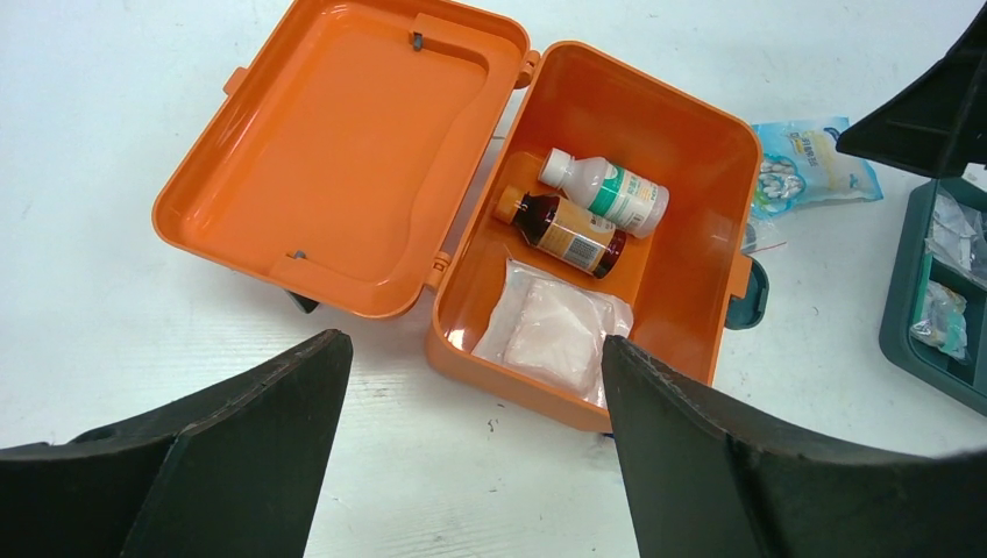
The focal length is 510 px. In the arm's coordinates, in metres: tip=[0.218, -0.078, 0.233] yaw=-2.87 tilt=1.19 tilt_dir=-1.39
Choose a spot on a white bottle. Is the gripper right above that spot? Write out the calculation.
White bottle: pixel (625, 198)
Spot straight below the gripper: (416, 399)
Offset right in the image: about 0.148 m
Offset up in the image: about 0.153 m
Image right, in the arm's axes = (cos(yaw), sin(yaw)) = (cos(-2.87), sin(-2.87)) = (-0.963, -0.268)
Image up, in the arm's axes = (-sin(yaw), cos(yaw)) = (0.268, -0.963)
Move = offset right * image right + offset up * image up = 0.148 * (-0.963, -0.268) + 0.153 * (0.268, -0.963) = (-0.102, -0.187) m
New position = tip + move = (0.218, -0.078) + (-0.102, -0.187) = (0.116, -0.265) m
Length of the move = sqrt((-0.102)^2 + (-0.187)^2) = 0.213 m
Lined up (within 0.02 m)? 0.213 >= 0.02, so no
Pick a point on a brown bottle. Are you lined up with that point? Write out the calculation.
Brown bottle: pixel (574, 235)
Spot straight below the gripper: (416, 399)
Offset right in the image: about 0.105 m
Offset up in the image: about 0.117 m
Image right, in the arm's axes = (cos(yaw), sin(yaw)) = (cos(-2.87), sin(-2.87)) = (-0.963, -0.268)
Image up, in the arm's axes = (-sin(yaw), cos(yaw)) = (0.268, -0.963)
Move = offset right * image right + offset up * image up = 0.105 * (-0.963, -0.268) + 0.117 * (0.268, -0.963) = (-0.070, -0.141) m
New position = tip + move = (0.218, -0.078) + (-0.070, -0.141) = (0.148, -0.219) m
Length of the move = sqrt((-0.070)^2 + (-0.141)^2) = 0.157 m
Lined up (within 0.02 m)? 0.157 >= 0.02, so no
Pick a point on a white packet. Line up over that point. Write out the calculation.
White packet: pixel (553, 320)
Spot straight below the gripper: (416, 399)
Offset right in the image: about 0.096 m
Offset up in the image: about 0.058 m
Image right, in the arm's axes = (cos(yaw), sin(yaw)) = (cos(-2.87), sin(-2.87)) = (-0.963, -0.268)
Image up, in the arm's axes = (-sin(yaw), cos(yaw)) = (0.268, -0.963)
Move = offset right * image right + offset up * image up = 0.096 * (-0.963, -0.268) + 0.058 * (0.268, -0.963) = (-0.077, -0.082) m
New position = tip + move = (0.218, -0.078) + (-0.077, -0.082) = (0.141, -0.160) m
Length of the move = sqrt((-0.077)^2 + (-0.082)^2) = 0.112 m
Lined up to begin with (within 0.02 m)? 0.112 >= 0.02, so no
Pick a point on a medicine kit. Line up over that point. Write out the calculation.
Medicine kit: pixel (313, 192)
Spot straight below the gripper: (416, 399)
Offset right in the image: about -0.074 m
Offset up in the image: about 0.114 m
Image right, in the arm's axes = (cos(yaw), sin(yaw)) = (cos(-2.87), sin(-2.87)) = (-0.963, -0.268)
Image up, in the arm's axes = (-sin(yaw), cos(yaw)) = (0.268, -0.963)
Move = offset right * image right + offset up * image up = -0.074 * (-0.963, -0.268) + 0.114 * (0.268, -0.963) = (0.102, -0.090) m
New position = tip + move = (0.218, -0.078) + (0.102, -0.090) = (0.320, -0.168) m
Length of the move = sqrt(0.102^2 + (-0.090)^2) = 0.136 m
Lined up to begin with (within 0.02 m)? 0.136 >= 0.02, so no
